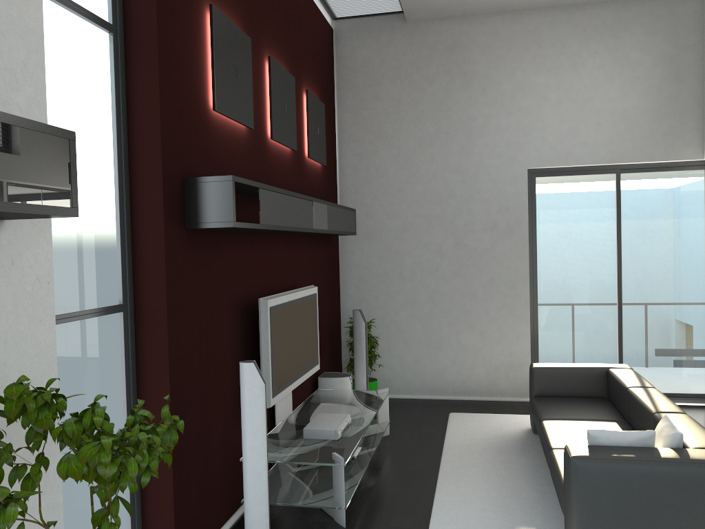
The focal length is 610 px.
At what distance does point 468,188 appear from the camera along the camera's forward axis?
7169mm

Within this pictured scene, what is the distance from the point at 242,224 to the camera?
12.0 feet

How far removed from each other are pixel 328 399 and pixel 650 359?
3.82 m

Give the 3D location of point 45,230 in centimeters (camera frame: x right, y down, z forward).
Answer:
(-122, -14, 243)

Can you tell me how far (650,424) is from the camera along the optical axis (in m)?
4.23

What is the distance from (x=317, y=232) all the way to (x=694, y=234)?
4367 millimetres

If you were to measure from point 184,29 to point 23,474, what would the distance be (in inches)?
111

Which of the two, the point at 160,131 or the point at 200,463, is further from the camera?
the point at 200,463

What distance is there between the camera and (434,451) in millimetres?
5465

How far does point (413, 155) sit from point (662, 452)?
4.67 metres

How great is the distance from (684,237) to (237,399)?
533 cm

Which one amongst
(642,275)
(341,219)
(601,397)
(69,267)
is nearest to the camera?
(69,267)

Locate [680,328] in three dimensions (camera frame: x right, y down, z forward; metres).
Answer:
(3.69, 0.72, 6.87)

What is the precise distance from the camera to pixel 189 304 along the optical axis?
3630mm

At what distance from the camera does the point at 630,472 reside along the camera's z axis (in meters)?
3.30

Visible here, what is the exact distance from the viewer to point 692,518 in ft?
10.6

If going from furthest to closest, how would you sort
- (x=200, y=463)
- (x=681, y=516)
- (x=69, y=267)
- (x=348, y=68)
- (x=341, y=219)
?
(x=348, y=68) > (x=341, y=219) > (x=200, y=463) > (x=681, y=516) > (x=69, y=267)

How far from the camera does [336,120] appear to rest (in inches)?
294

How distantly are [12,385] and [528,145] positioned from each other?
635 cm

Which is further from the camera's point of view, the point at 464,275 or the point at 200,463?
the point at 464,275

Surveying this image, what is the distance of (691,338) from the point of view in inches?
270

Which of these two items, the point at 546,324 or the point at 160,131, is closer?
the point at 160,131

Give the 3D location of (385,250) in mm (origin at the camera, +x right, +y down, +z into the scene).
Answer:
(404, -171, 7393)
